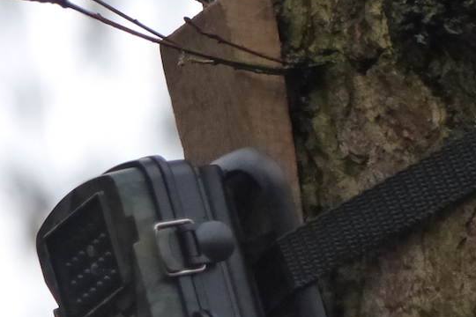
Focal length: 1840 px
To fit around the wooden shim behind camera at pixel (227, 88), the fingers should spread four centimetres.
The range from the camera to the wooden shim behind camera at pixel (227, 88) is sixty-two centimetres.
